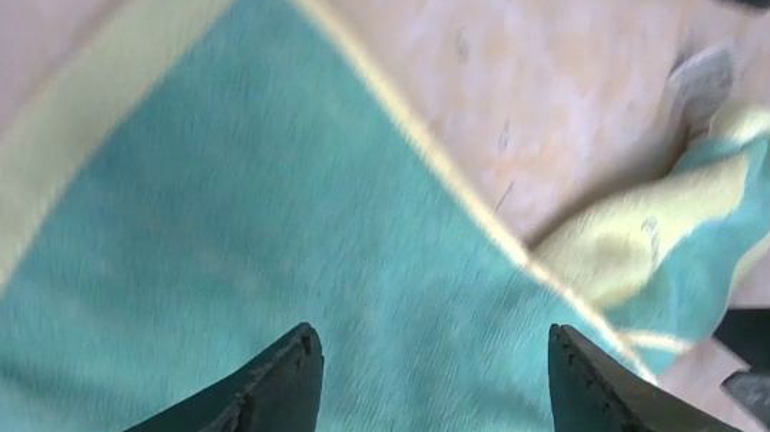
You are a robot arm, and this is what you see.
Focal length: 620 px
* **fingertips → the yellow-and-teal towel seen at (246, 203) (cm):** 6.4
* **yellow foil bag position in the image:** no yellow foil bag in view
